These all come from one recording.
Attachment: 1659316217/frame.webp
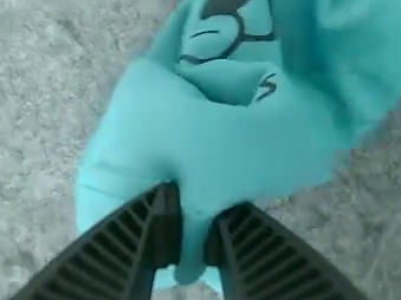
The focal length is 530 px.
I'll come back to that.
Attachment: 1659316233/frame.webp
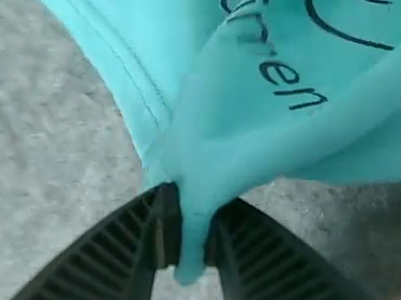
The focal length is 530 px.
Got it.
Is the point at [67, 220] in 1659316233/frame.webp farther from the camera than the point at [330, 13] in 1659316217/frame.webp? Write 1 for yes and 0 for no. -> 1
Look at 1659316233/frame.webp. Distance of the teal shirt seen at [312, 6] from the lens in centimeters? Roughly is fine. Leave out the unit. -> 19
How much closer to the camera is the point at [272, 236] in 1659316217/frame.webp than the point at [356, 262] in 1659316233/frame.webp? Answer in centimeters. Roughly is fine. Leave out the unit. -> 11
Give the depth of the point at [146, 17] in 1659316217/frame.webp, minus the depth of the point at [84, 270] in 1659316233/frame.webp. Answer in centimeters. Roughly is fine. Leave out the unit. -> 16
